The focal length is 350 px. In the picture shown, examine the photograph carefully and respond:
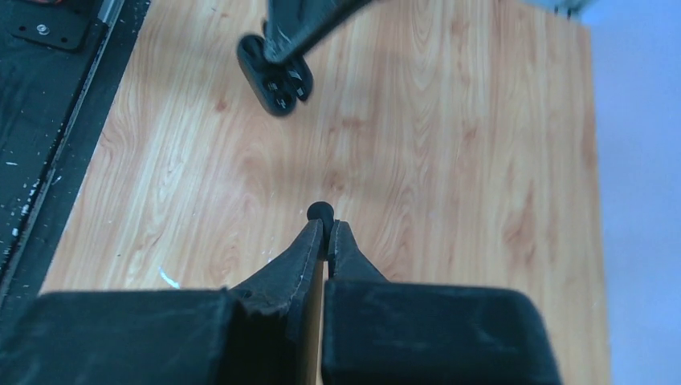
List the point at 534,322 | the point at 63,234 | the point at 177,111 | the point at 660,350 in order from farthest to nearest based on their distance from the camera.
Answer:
the point at 660,350, the point at 177,111, the point at 63,234, the point at 534,322

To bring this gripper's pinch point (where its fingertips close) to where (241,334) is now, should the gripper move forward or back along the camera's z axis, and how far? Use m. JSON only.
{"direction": "back", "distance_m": 0.109}

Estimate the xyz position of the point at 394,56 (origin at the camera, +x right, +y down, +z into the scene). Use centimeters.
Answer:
(8.5, -19.9, 50.9)

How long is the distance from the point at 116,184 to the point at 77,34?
0.605 feet

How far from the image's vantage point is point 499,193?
1.637 feet

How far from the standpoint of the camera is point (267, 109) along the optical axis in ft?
0.86

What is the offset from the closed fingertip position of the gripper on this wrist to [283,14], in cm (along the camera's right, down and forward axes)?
(-3.0, -13.5, 7.9)

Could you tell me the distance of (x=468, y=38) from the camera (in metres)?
0.56

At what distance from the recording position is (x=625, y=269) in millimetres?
491

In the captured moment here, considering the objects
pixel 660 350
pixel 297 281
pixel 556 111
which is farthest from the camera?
pixel 556 111

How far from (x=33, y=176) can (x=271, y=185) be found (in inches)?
9.62

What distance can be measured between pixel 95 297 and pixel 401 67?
1.719 feet

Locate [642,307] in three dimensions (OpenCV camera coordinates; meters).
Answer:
(0.413, 0.159, 0.462)

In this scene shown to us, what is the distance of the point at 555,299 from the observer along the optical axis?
481 mm

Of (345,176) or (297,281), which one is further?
(345,176)

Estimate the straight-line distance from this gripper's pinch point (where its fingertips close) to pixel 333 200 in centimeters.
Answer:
28.3

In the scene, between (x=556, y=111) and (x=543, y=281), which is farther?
(x=556, y=111)

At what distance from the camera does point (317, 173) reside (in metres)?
0.43

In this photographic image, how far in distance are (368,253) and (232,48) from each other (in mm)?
315

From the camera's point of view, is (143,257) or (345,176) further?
(345,176)

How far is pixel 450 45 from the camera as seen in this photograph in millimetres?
543

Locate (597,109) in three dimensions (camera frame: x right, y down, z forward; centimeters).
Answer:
(45.1, -14.0, 59.0)

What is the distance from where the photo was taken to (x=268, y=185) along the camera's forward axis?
41.5 cm

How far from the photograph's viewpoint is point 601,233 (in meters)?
0.53

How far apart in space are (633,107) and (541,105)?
130 millimetres

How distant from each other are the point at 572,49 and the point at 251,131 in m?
0.59

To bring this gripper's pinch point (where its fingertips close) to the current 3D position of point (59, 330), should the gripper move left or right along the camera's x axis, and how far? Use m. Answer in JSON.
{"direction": "left", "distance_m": 0.020}
